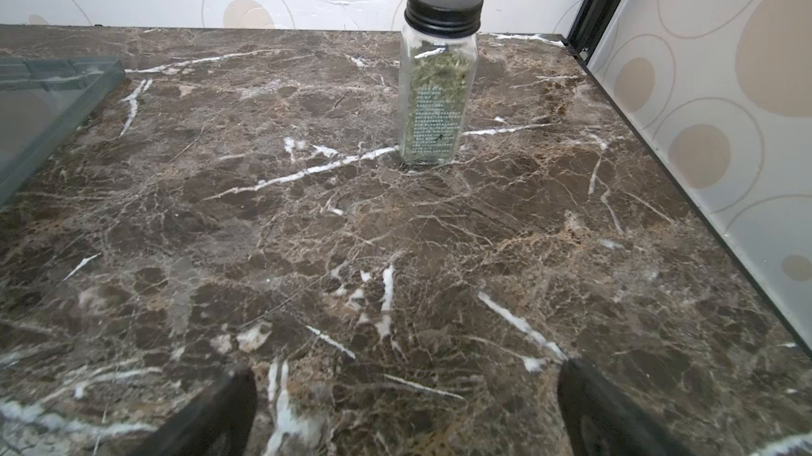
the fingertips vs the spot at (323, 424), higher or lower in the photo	higher
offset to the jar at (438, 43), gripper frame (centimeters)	right by 1.9, then up by 8.0, then forward by 12.9
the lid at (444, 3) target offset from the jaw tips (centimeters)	right by 2.1, then up by 9.8, then forward by 12.9
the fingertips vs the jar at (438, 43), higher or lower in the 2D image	lower
